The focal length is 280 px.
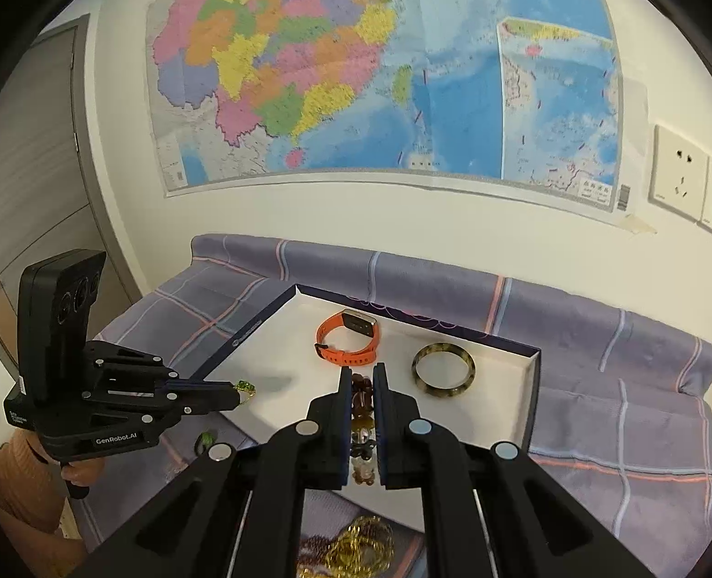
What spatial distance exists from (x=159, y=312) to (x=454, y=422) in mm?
464

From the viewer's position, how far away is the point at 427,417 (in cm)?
21.6

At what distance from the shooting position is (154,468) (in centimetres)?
17.8

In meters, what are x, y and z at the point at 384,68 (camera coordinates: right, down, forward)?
(0.031, -0.250, 0.242)

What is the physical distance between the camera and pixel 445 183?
0.289 meters

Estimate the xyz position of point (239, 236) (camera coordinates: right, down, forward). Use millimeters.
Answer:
(-228, -105, 512)

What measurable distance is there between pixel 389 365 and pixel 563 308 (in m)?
0.215

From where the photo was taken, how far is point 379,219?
1.177 ft

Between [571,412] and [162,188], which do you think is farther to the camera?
[162,188]

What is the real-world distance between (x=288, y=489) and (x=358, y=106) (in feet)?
1.161

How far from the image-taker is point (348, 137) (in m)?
0.315

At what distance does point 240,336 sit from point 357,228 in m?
0.210

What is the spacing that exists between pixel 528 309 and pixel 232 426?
1.123 feet

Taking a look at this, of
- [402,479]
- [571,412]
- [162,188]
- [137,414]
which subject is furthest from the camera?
[162,188]

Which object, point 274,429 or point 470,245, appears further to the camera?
point 470,245

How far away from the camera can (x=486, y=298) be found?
1.003 feet

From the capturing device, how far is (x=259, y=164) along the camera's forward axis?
0.409 metres

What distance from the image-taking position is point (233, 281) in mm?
438

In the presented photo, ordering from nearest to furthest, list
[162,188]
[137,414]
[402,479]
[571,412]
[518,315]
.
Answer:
[402,479], [137,414], [571,412], [518,315], [162,188]

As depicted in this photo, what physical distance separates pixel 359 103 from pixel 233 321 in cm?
32.4

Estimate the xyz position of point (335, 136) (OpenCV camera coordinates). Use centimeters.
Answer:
(-2.7, -19.7, 32.2)

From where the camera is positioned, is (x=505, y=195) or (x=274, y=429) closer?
(x=274, y=429)

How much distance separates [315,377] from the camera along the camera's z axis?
0.268 m
